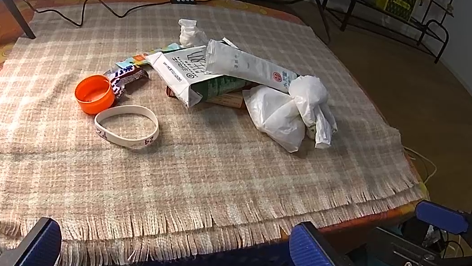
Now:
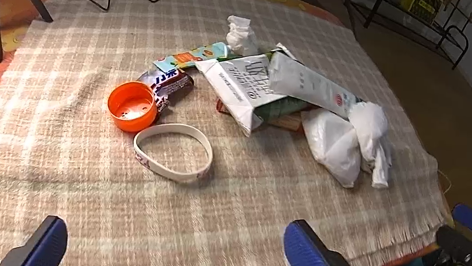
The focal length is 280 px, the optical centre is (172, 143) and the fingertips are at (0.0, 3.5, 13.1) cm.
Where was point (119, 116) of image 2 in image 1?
[82, 101]
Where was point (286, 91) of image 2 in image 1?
[222, 71]
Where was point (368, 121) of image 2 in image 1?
[304, 90]
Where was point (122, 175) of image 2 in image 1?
[84, 145]
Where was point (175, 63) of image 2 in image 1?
[133, 61]
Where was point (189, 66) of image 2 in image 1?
[145, 63]
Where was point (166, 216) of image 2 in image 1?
[119, 175]
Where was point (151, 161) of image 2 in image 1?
[107, 132]
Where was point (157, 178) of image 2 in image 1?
[113, 146]
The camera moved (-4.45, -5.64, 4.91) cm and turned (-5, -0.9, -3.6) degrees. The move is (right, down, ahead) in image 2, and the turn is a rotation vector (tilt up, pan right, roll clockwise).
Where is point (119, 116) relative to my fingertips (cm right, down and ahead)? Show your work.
Same point in image 1: (82, 101)
Lens distortion: small
With the camera's turn undone = (82, 101) rotated by (5, 0.9, 3.6) degrees = (89, 70)
Disparity in y = 70 - 116 = -46 px
Pixels from centre = 70 - 143 = -73 px
Depth = (focal length * move down - pixels from centre * move ahead) / disparity = (280 * (-5.64) - (-73) * 4.91) / (-46) = (-1579.2 - (-358.43)) / (-46) = -1220.77 / (-46) = 26.5 cm
Right of the camera = (x - centre x) * depth / focal length = (119 - 172) * 26.5 / 280 = -5.0 cm
Down from the camera = (y - centre y) * depth / focal length = (116 - 143) * 26.5 / 280 = -2.6 cm
Offset = (right, down, depth) - fingertips = (-5.0, -2.6, 26.5) - (0.0, 3.5, 13.1) = (-5.0, -6.1, 13.4) cm
Between the fingers? no
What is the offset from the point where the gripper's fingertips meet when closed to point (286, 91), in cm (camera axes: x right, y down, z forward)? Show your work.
Same point in image 1: (222, 71)
Lens distortion: too large to triangulate
Depth ≈ 25.8 cm
Right of the camera ≈ 11.3 cm
Down from the camera ≈ -5.2 cm
Offset = (right, down, depth) - fingertips = (11.3, -5.2, 25.8) - (0.0, 3.5, 13.1) = (11.3, -8.7, 12.7) cm
Between the fingers? no
